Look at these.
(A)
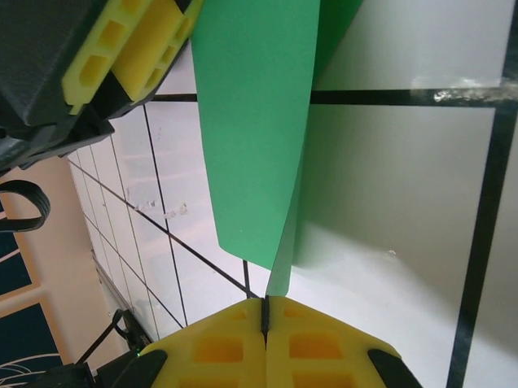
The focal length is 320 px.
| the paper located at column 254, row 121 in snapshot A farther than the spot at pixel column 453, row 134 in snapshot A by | 0.051 meters. |
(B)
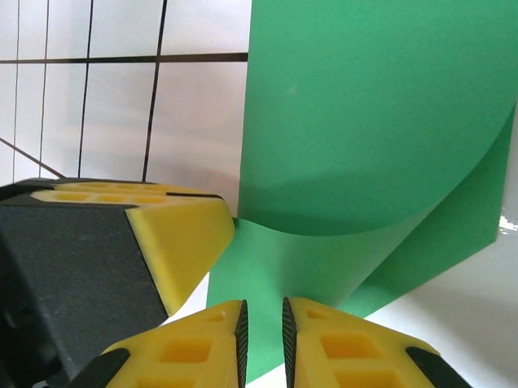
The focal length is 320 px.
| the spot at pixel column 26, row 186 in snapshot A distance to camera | 0.131 meters. |
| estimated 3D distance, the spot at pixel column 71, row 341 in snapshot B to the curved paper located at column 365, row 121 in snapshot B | 0.112 meters. |
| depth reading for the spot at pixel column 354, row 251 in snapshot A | 0.107 meters. |
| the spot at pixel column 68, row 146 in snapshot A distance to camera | 0.118 meters. |
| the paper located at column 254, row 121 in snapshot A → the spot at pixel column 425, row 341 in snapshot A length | 0.093 meters. |
